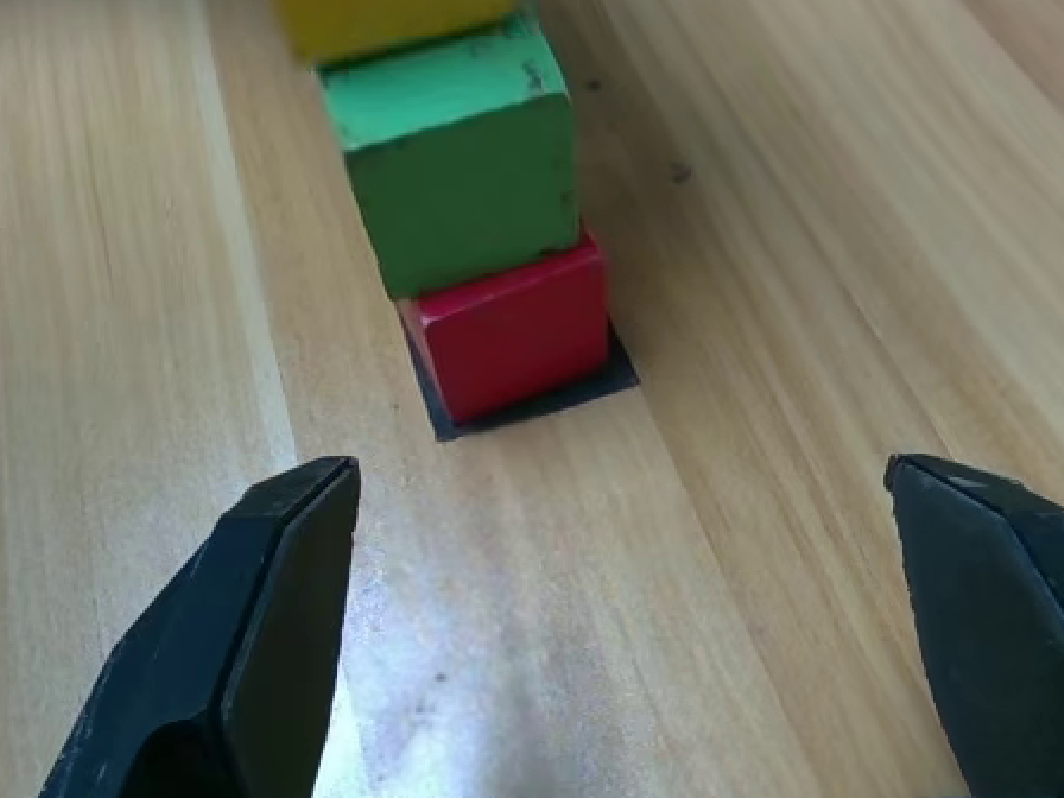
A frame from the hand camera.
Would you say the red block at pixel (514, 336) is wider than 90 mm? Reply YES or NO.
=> NO
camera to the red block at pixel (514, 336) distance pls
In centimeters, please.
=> It's about 19.4 cm away.
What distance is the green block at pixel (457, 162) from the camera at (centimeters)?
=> The depth is 15.9 cm.
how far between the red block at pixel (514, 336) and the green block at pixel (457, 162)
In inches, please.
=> 1.7 in
